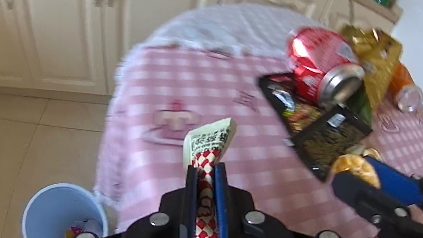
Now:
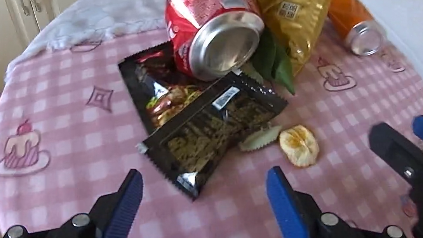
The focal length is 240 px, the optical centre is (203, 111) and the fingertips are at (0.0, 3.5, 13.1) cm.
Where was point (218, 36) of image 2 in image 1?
[344, 79]
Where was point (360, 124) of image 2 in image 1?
[402, 157]
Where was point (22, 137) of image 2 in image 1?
[175, 114]
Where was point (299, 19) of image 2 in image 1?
[375, 77]
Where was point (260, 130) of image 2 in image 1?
[355, 145]
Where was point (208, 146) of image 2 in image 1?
[331, 149]
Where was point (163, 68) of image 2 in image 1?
[290, 90]
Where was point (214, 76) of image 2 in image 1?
[330, 104]
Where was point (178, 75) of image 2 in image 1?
[296, 97]
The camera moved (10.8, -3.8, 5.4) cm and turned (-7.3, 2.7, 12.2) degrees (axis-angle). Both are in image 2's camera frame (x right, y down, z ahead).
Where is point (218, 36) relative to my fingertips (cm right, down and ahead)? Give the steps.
Same point in image 1: (344, 79)
Lens distortion: too large to triangulate
Estimated depth ≈ 15.7 cm
Right of the camera ≈ 1.0 cm
Down from the camera ≈ -5.1 cm
From the fingertips = (right, down, depth) − fingertips = (1.0, -5.1, 15.7) − (0.0, 3.5, 13.1) = (1.0, -8.6, 2.6) cm
Between the fingers? no
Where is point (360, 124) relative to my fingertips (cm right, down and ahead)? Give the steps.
Same point in image 1: (402, 157)
Lens distortion: noticeable, but triangulation still works here
Without the rotation = (402, 157) rotated by (7.3, -2.7, -12.2) degrees = (385, 85)
Shift in y = 85 − 124 = -39 px
Pixels from centre = 85 − 111 = -26 px
Depth = (focal length × move down − pixels from centre × move ahead) ÷ shift = (240 × (-3.8) − (-26) × 5.4) ÷ (-39) = (-912 − (-140.4)) ÷ (-39) = -771.6 ÷ (-39) = 19.8 cm
Right of the camera ≈ 15.3 cm
Down from the camera ≈ 1.2 cm
From the fingertips = (right, down, depth) − fingertips = (15.3, 1.2, 19.8) − (0.0, 3.5, 13.1) = (15.3, -2.3, 6.7) cm
Between the fingers? no
